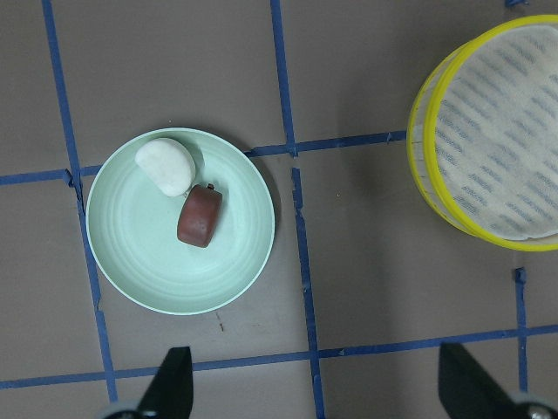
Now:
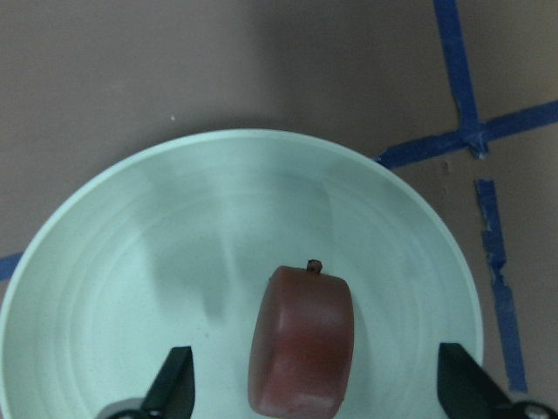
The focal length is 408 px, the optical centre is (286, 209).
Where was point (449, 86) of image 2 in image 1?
[282, 126]
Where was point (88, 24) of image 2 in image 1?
[142, 82]
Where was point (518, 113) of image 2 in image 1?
[311, 141]
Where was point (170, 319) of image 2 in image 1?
[153, 203]
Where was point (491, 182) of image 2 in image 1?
[298, 169]
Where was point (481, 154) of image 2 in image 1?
[294, 157]
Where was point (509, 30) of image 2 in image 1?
[309, 107]
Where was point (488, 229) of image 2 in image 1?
[295, 189]
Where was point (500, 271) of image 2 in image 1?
[300, 210]
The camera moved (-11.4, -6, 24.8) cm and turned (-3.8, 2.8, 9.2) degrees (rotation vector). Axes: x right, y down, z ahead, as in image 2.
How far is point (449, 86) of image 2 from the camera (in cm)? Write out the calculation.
In image 1: (282, 126)
Lens distortion: small
With the camera's turn undone = (282, 126) rotated by (3.8, -2.8, -9.2) degrees = (246, 101)
Parallax in x = 246 - 449 = -203 px
Pixels from centre = 246 - 286 = -40 px
Depth = (focal length × move right - pixels from centre × move ahead) / parallax = (408 × (-11.4) - (-40) × 24.8) / (-203) = (-4651.2 - (-992)) / (-203) = -3659.2 / (-203) = 18.0 cm
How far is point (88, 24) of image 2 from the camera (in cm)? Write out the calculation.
In image 1: (142, 82)
Lens distortion: small
With the camera's turn undone = (142, 82) rotated by (3.8, -2.8, -9.2) degrees = (94, 76)
Parallax in y = 76 - 24 = 52 px
Pixels from centre = 76 - 209 = -133 px
Depth = (focal length × move down - pixels from centre × move ahead) / parallax = (408 × (-6) - (-133) × 24.8) / 52 = (-2448 - (-3298.4)) / 52 = 850.4 / 52 = 16.4 cm
